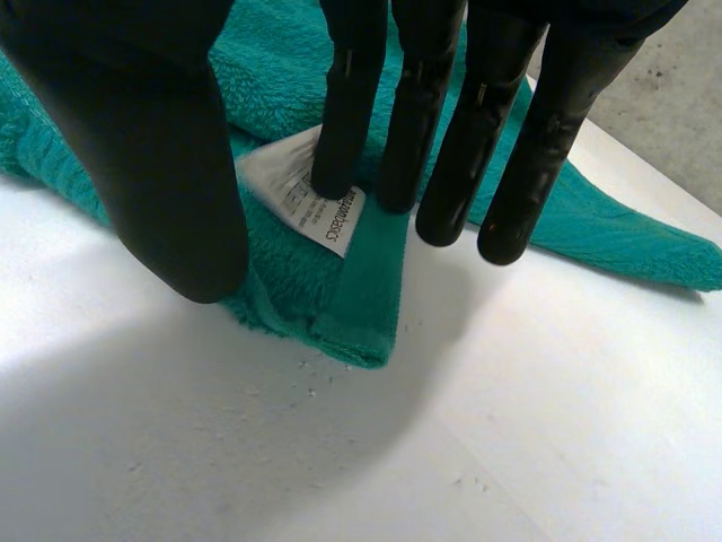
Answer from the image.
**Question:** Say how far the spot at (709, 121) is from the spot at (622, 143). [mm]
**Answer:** Approximately 83 mm

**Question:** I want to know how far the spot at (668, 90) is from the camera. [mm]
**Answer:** Approximately 494 mm

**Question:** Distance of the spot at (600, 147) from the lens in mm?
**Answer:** Approximately 487 mm

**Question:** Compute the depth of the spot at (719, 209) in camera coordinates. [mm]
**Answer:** Approximately 496 mm

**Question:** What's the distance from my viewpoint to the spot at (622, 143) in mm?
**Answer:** Approximately 535 mm

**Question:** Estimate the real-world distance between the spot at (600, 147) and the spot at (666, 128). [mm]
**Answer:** Approximately 92 mm

